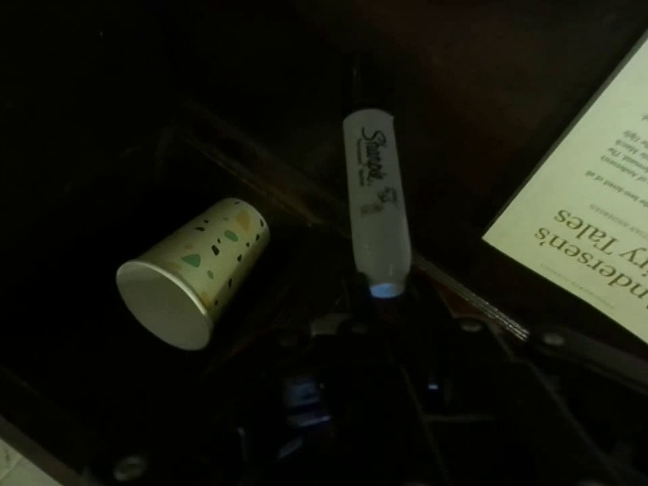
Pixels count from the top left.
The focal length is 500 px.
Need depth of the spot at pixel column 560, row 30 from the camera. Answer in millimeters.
253mm
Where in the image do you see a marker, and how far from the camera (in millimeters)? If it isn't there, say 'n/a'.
column 376, row 203, 174mm
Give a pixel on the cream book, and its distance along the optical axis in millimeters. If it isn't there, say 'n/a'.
column 615, row 203, 277mm
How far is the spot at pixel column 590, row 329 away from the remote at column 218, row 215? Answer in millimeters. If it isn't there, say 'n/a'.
n/a
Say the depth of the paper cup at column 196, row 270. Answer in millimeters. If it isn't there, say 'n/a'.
349mm
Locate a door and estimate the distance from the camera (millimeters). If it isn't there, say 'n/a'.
n/a
